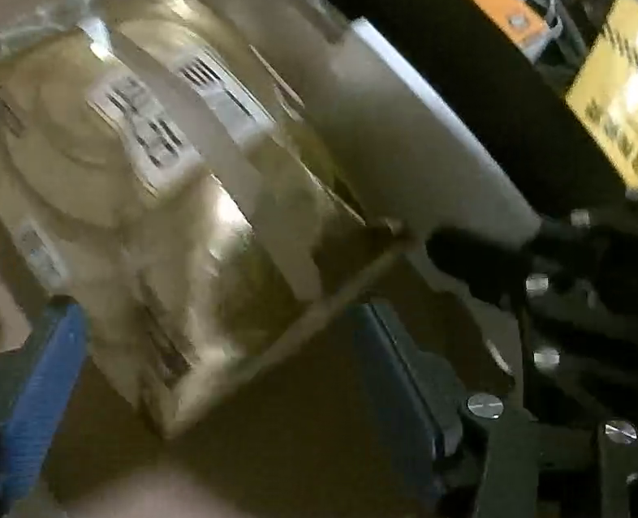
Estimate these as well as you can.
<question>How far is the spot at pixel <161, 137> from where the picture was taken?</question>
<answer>Its depth is about 123 mm.</answer>
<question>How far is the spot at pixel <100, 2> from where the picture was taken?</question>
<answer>Its depth is about 156 mm.</answer>
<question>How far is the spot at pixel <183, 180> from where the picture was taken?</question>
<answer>Its depth is about 123 mm.</answer>
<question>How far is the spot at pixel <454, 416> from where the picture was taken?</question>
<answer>Its depth is about 82 mm.</answer>
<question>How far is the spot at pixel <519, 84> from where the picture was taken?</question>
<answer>Its depth is about 203 mm.</answer>
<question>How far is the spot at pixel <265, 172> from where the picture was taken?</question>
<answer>Its depth is about 128 mm.</answer>
